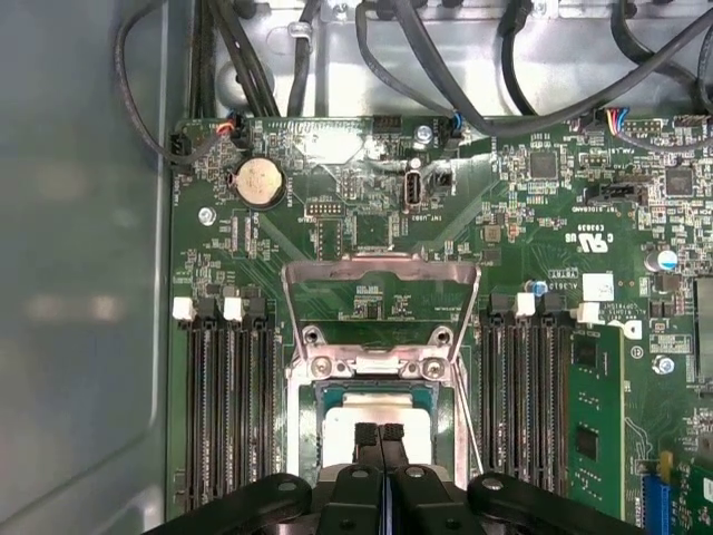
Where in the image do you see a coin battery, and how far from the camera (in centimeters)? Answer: (257, 180), 18.7 cm
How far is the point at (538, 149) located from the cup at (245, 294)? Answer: Not in this picture
